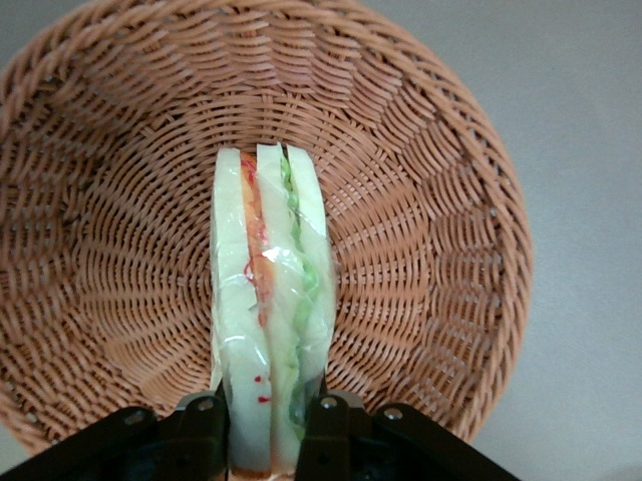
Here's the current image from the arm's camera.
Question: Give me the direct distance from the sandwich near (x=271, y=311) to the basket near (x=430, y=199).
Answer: Around 0.123 m.

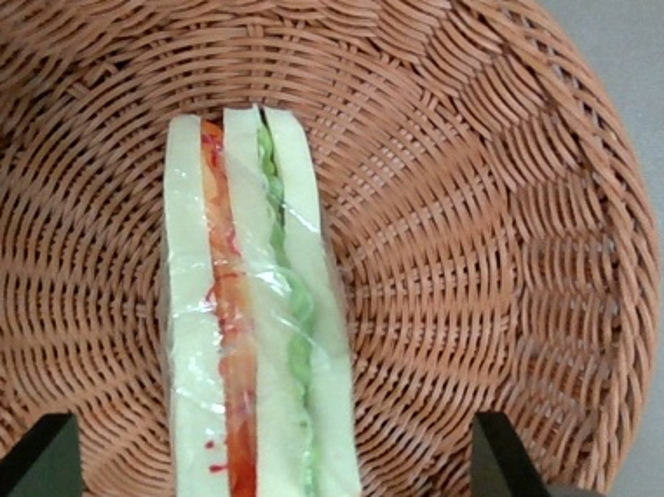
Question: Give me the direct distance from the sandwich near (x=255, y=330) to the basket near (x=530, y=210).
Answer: Around 0.121 m.

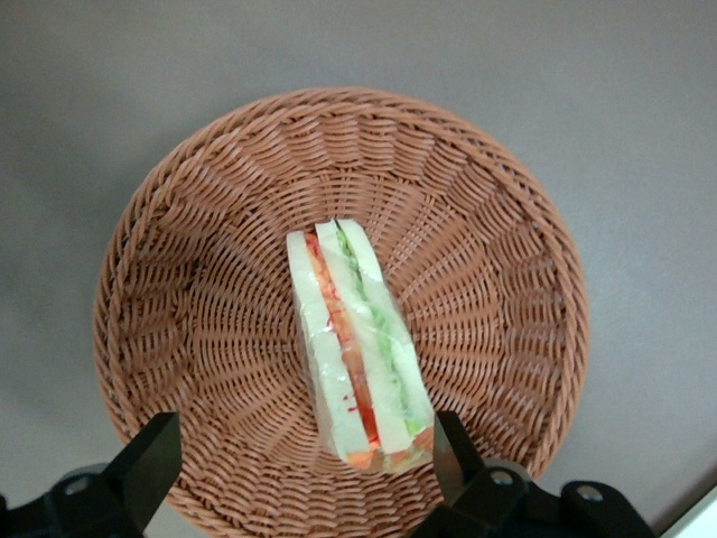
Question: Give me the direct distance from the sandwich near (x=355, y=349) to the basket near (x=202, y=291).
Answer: Around 0.136 m.

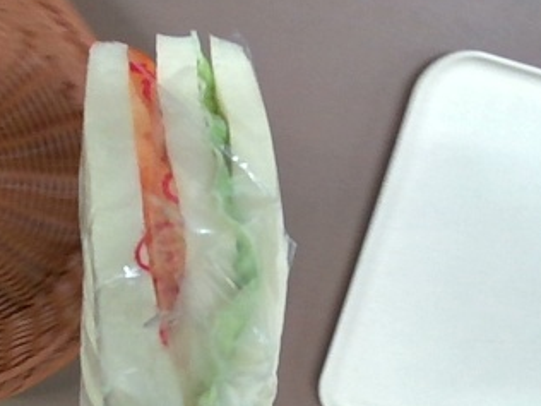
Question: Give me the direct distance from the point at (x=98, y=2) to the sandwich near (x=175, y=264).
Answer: Around 0.291 m.

